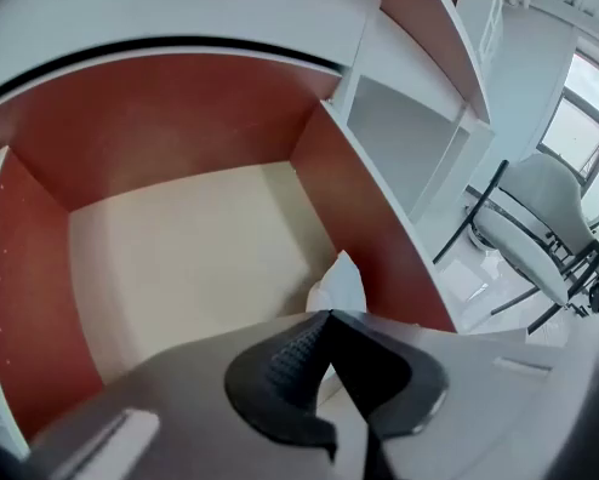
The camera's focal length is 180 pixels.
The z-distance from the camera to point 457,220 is 1135 mm.
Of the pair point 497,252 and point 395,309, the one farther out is point 497,252.
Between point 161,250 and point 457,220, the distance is 1702 mm.
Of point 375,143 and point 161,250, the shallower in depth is point 161,250.
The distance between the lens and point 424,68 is 161 mm.
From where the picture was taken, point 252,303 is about 159 mm away.
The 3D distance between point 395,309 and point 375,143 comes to 671 mm.
